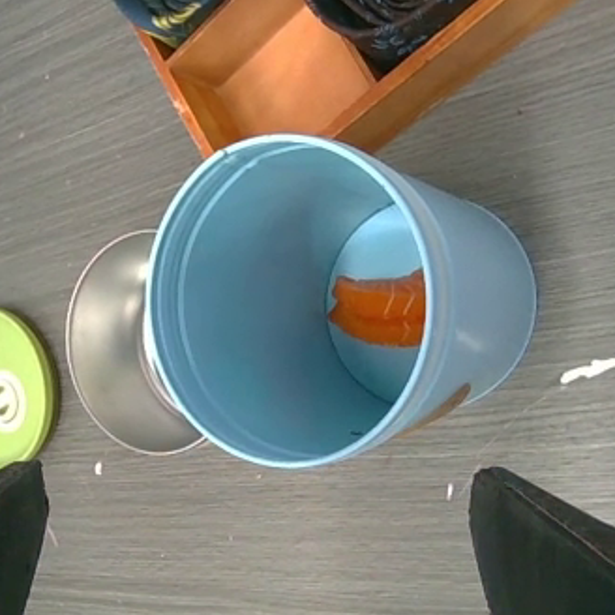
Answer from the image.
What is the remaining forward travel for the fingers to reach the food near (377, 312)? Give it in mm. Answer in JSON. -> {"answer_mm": 173}
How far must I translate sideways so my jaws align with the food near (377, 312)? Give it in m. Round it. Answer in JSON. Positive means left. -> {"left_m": -0.06}
